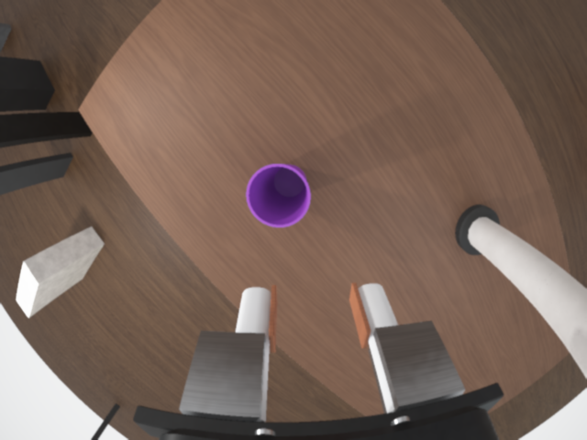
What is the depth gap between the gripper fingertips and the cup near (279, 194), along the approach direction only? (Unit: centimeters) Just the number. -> 30.8
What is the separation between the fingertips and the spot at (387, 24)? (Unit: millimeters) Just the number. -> 426
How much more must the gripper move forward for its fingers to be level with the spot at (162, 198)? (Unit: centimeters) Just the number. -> 34.4
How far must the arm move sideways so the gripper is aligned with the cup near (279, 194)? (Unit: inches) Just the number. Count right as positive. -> -1.0
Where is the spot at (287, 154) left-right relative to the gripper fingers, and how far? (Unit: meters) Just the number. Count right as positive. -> -0.012
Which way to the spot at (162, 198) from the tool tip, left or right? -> left
